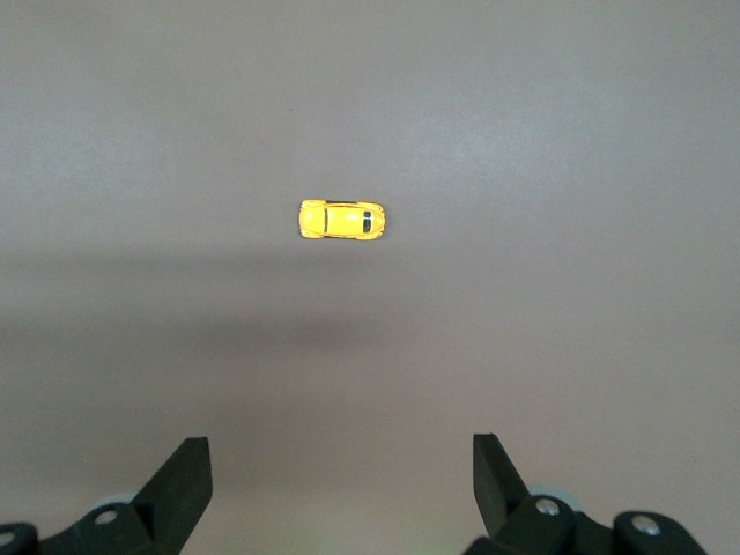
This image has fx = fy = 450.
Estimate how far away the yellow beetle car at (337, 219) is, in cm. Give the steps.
True span ≈ 10.5 cm
Opposite edges: (298, 219), (385, 221)
Span in pixels = √((385 - 298)² + (221 - 219)²) = 87 px
Distance = focal length × true span / span in pixels = 450 × 10.5 / 87 = 54.3 cm
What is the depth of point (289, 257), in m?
0.581
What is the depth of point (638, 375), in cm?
58.1
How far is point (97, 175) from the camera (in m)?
0.577
